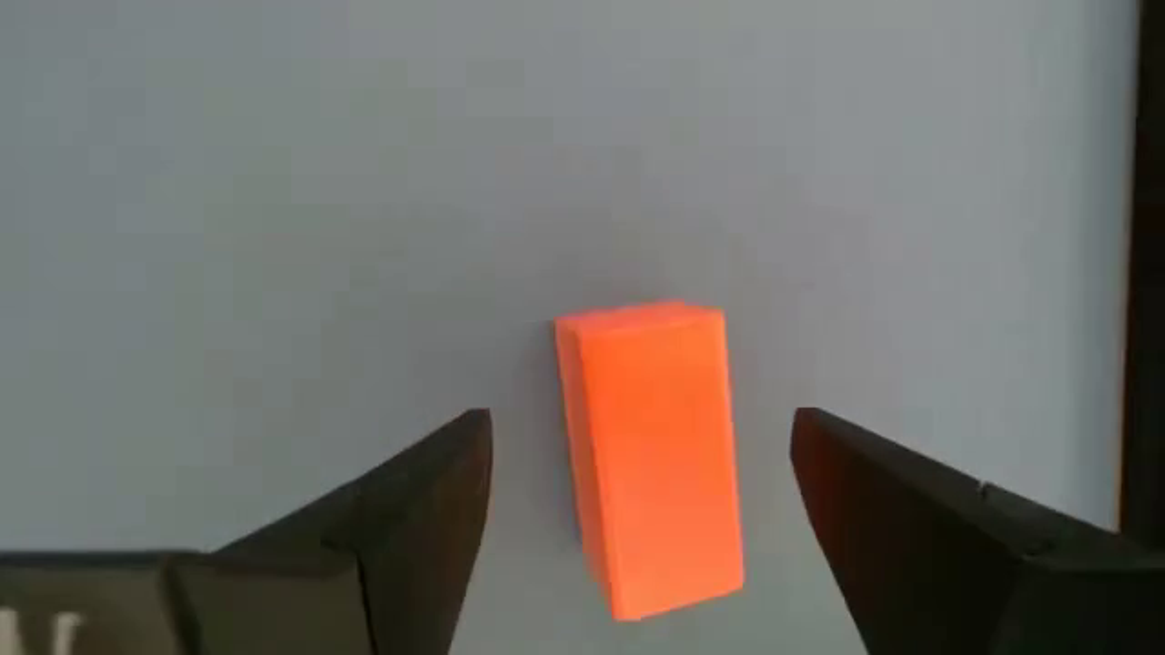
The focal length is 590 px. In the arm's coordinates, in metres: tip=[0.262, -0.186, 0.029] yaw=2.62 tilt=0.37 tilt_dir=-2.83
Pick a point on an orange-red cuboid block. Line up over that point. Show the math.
Orange-red cuboid block: at (650, 453)
Spot straight below the gripper: (632, 422)
Gap right in the image: about 0.004 m
Gap up in the image: about -0.007 m
Image right, in the arm's axes = (cos(yaw), sin(yaw)) = (cos(2.62), sin(2.62)) = (-0.867, 0.498)
Image up, in the arm's axes = (-sin(yaw), cos(yaw)) = (-0.498, -0.867)
Move = gap right * image right + gap up * image up = 0.004 * (-0.867, 0.498) + (-0.007) * (-0.498, -0.867) = (0.000, 0.008) m
Goal = tip + move = (0.262, -0.186) + (0.000, 0.008) = (0.262, -0.178) m
Distance to move = sqrt(0.000^2 + 0.008^2) = 0.008 m
Lined up before the move (within 0.02 m)? 0.008 < 0.02, so yes
